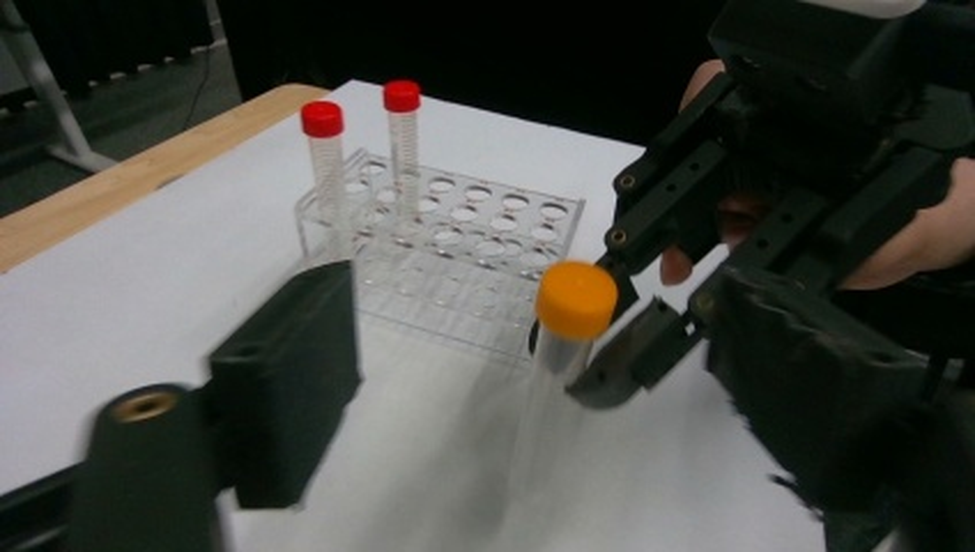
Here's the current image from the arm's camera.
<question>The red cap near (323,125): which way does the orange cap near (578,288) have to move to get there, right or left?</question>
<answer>Left.</answer>
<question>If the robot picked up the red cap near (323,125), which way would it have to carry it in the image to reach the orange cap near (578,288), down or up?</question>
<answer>Down.</answer>
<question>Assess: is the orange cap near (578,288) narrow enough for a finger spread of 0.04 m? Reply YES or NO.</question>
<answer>YES.</answer>
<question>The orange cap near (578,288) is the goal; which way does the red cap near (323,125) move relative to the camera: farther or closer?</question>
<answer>Closer.</answer>
